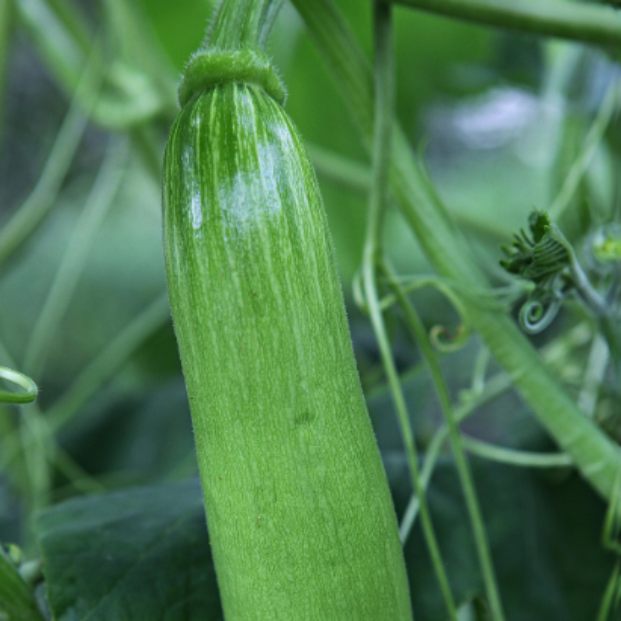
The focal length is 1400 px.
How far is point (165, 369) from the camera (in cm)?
59.2
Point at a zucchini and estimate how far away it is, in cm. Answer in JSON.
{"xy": [284, 451], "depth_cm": 33.8}
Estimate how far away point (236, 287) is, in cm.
33.6
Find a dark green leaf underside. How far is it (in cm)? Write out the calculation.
Position in the image: (179, 596)
Edges: (47, 568), (609, 573)
Size in the image = sqrt((609 - 47)^2 + (573 - 568)^2) = 562 px
Physical size ≈ 17.5 cm
Distance from the camera = focal length * physical size / size in the image = 1400 * 17.5 / 562 = 43.6 cm
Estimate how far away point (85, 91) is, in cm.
57.3
